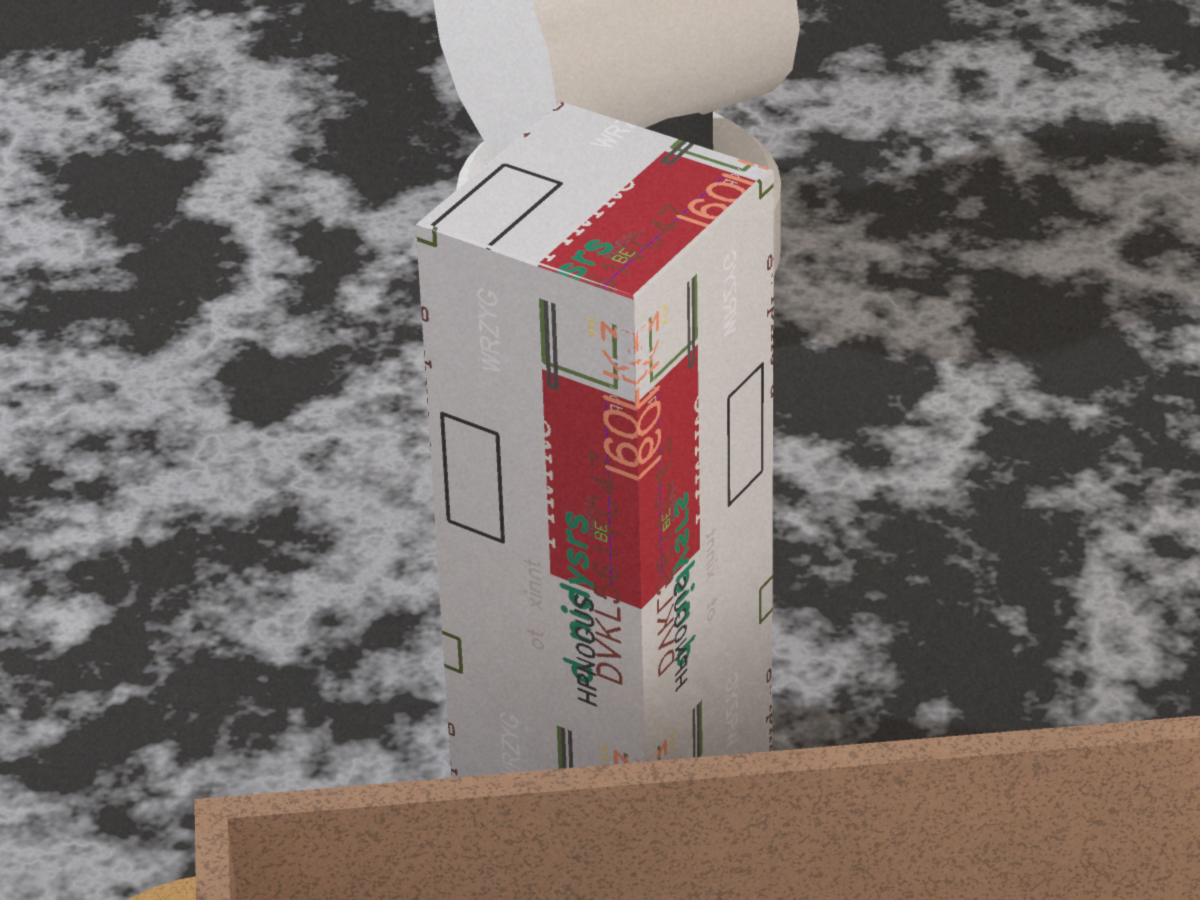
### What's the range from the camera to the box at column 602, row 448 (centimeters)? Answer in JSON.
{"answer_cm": 101.0}

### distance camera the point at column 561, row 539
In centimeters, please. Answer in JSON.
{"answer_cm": 103.9}

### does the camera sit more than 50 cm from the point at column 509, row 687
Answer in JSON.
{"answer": true}

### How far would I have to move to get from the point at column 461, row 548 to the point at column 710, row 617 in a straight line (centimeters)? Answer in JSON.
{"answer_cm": 7.3}

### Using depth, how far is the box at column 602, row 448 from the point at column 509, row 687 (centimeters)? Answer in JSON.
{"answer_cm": 10.4}

